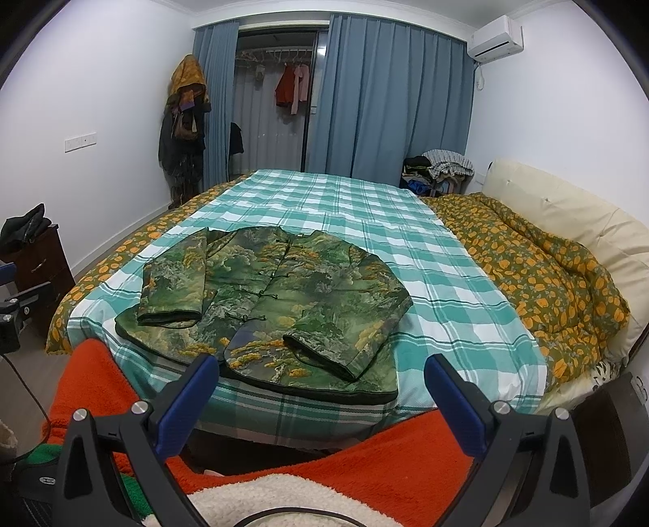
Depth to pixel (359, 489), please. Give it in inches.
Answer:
Approximately 8.3 inches
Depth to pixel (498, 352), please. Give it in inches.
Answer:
Approximately 18.4 inches
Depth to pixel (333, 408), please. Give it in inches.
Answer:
Approximately 14.4 inches
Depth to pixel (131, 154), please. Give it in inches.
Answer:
Approximately 65.3 inches
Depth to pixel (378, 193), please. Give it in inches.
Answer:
Approximately 65.0 inches
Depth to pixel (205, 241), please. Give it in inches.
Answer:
Approximately 26.3 inches
